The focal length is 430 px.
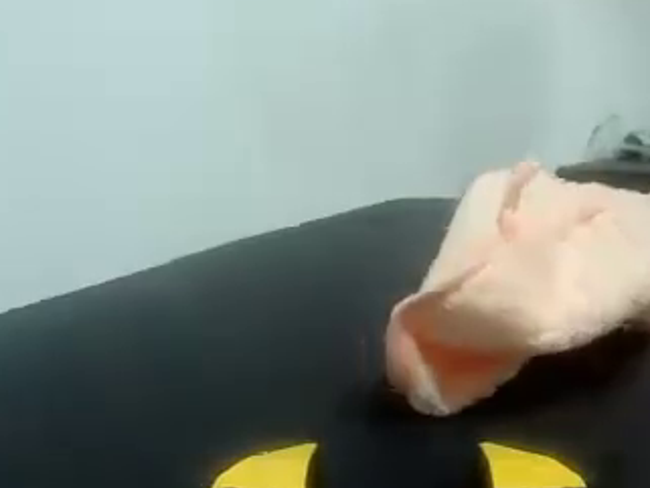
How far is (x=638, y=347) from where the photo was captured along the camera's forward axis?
167mm

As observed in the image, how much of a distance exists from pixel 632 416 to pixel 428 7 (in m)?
0.862

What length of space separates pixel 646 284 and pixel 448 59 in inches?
31.72

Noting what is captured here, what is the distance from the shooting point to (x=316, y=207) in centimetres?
71.4

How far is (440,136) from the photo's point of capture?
2.752ft

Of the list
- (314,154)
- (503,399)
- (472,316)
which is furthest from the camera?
(314,154)

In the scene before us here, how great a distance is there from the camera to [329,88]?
0.694 metres

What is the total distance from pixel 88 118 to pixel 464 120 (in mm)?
729

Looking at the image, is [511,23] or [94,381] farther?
[511,23]

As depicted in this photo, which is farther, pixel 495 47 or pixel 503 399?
pixel 495 47

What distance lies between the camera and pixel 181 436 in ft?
0.556

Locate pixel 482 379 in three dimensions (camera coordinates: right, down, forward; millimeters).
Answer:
(58, 52, 148)

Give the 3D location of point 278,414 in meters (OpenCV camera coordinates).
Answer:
(-0.023, 0.075, 0.181)

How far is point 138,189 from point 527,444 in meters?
0.560

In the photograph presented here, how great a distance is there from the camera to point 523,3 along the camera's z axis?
3.056ft

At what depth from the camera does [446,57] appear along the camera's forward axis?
81.8 centimetres

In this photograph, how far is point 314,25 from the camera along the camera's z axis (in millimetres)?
659
